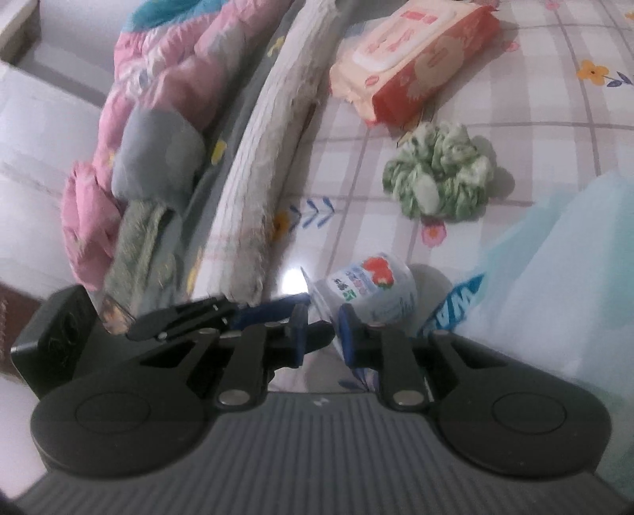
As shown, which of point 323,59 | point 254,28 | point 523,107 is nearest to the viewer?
point 523,107

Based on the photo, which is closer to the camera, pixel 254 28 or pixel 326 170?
pixel 326 170

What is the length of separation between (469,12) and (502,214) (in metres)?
0.222

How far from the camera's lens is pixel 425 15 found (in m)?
0.239

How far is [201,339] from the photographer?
0.081m

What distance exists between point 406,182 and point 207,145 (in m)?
0.425

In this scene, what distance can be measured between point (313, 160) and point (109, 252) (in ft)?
2.328

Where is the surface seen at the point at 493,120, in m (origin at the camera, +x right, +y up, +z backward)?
(0.148, 0.109, -0.208)

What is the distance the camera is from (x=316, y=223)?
1.025 feet

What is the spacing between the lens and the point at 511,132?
195 millimetres

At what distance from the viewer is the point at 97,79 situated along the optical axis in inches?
100.59

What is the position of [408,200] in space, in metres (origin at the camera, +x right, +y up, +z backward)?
(0.066, 0.035, -0.219)

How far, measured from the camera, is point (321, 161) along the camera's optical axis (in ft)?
1.098

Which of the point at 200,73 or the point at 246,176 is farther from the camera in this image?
the point at 200,73

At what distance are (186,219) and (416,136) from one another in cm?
37.2

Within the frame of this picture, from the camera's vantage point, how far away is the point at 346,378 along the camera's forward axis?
23.2 cm

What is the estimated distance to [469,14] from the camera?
20.8 cm

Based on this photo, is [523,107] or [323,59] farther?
[323,59]

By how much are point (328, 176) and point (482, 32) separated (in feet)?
0.801

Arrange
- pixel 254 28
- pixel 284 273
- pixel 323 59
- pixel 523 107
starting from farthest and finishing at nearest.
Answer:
pixel 254 28 > pixel 323 59 > pixel 284 273 > pixel 523 107

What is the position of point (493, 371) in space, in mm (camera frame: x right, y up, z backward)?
(43, -31, -61)

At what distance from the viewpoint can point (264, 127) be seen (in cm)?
34.5

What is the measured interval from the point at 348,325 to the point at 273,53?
0.580 meters
